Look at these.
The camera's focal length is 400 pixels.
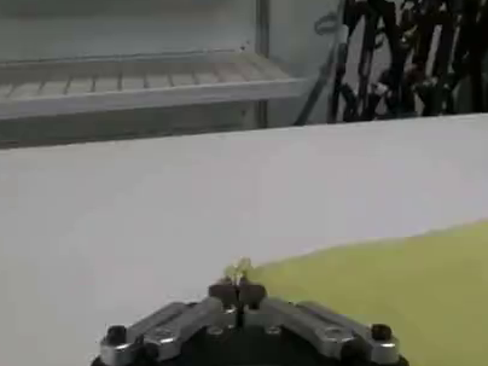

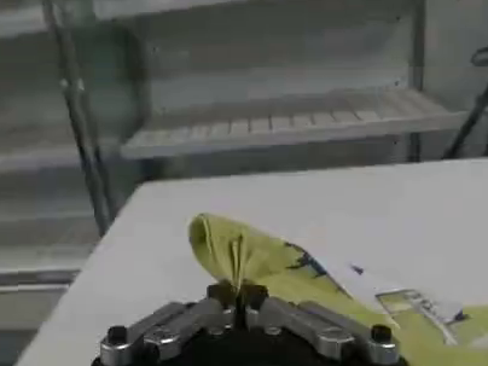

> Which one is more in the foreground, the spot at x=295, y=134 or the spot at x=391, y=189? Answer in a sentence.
In this photo, of the spot at x=295, y=134 and the spot at x=391, y=189, the one closer to the camera is the spot at x=391, y=189.
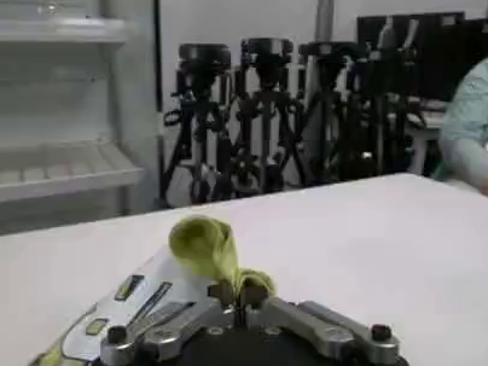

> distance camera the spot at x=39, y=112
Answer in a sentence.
By my estimate, the spot at x=39, y=112 is 122 cm from the camera.
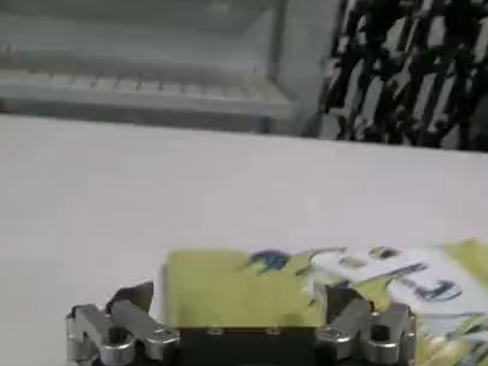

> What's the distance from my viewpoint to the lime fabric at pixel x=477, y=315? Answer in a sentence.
Relative to the camera, the lime fabric at pixel x=477, y=315 sits at a depth of 29 cm.
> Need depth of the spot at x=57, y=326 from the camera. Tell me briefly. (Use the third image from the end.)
The depth at the spot at x=57, y=326 is 35 cm.
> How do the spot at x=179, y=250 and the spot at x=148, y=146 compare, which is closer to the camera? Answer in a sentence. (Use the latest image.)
Of the two, the spot at x=179, y=250 and the spot at x=148, y=146, the one nearest the camera is the spot at x=179, y=250.
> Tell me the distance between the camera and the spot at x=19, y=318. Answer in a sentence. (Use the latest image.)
Looking through the camera, the spot at x=19, y=318 is about 22 cm away.
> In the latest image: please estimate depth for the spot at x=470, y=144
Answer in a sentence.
From the lens, the spot at x=470, y=144 is about 146 cm away.
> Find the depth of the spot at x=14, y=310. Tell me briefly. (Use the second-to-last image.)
The spot at x=14, y=310 sits 37 cm from the camera.
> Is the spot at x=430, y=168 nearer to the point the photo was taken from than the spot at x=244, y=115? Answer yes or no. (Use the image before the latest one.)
No
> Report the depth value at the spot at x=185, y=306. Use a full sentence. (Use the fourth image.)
The distance between the camera and the spot at x=185, y=306 comes out to 25 cm.
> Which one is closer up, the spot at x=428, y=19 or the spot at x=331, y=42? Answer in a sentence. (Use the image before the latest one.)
In the comparison between the spot at x=428, y=19 and the spot at x=331, y=42, the closer to the camera is the spot at x=331, y=42.
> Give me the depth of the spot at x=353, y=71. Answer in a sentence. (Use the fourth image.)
In camera coordinates, the spot at x=353, y=71 has a depth of 125 cm.
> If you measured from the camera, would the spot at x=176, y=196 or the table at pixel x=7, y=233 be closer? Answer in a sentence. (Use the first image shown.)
Between the spot at x=176, y=196 and the table at pixel x=7, y=233, the one more in the foreground is the table at pixel x=7, y=233.
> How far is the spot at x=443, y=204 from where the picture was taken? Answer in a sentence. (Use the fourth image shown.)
From where the picture was taken, the spot at x=443, y=204 is about 46 cm away.
